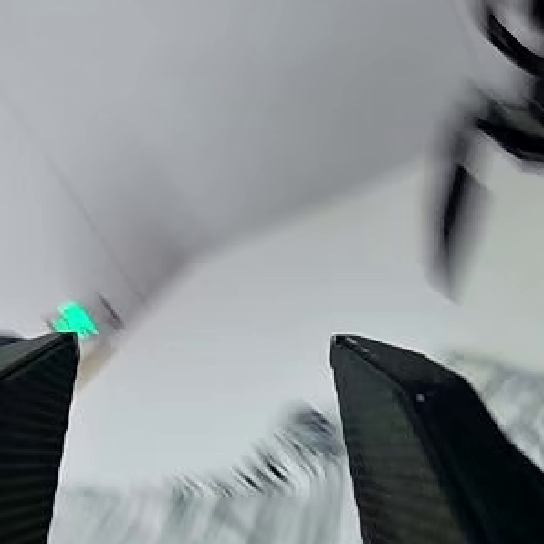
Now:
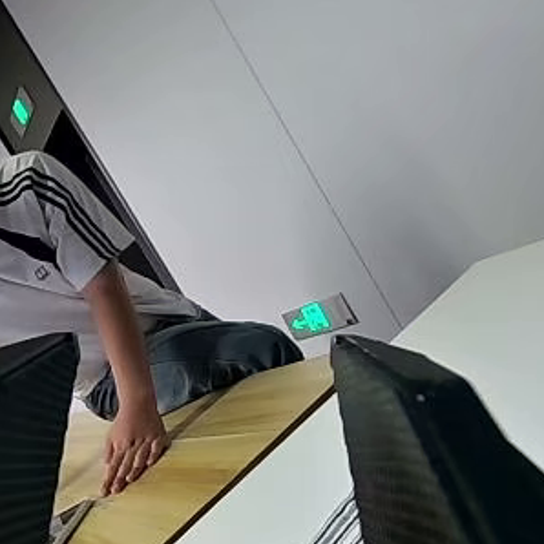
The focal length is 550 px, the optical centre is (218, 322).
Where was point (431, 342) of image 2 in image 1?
[154, 340]
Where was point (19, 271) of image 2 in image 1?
out of view
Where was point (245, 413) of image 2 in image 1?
out of view
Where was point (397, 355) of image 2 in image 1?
on the gripper
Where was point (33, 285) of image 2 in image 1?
out of view
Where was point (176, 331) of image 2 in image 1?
out of view
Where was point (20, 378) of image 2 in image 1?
on the gripper
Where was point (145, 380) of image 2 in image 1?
out of view
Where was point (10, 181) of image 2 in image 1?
out of view
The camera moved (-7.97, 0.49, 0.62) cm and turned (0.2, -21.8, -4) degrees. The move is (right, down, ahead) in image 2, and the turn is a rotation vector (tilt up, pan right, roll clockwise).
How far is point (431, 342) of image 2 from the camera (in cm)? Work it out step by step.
Same point in image 1: (154, 340)
Lens distortion: small
Without the rotation = (154, 340) rotated by (-0.2, 21.8, 4) degrees = (366, 345)
Shift in x = 366 - 431 = -65 px
Pixels from centre = 366 - 218 = 148 px
Depth = (focal length · move right - pixels from centre · move ahead) / shift = (550 · (-7.97) - 148 · 0.62) / (-65) = (-4383.5 - 91.76) / (-65) = -4475.26 / (-65) = 68.9 cm
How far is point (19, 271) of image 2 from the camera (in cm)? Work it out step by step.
Same point in image 1: out of view, so can't triangulate
Depth by eye ≈ 102.6 cm
